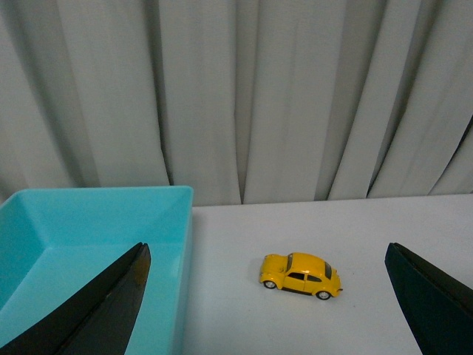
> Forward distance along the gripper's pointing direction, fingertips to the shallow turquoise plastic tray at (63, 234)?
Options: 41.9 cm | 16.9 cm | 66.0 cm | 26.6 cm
26.6 cm
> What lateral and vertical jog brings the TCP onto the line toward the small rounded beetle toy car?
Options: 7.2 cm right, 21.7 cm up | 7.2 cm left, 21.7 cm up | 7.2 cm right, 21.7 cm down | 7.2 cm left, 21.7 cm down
7.2 cm right, 21.7 cm down
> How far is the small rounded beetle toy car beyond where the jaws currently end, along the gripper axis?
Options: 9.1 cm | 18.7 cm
18.7 cm
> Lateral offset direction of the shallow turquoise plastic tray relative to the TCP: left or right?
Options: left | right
left
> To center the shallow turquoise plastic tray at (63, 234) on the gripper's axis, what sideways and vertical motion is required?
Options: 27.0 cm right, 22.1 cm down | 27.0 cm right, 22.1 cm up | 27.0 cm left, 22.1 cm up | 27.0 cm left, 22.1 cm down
27.0 cm left, 22.1 cm down
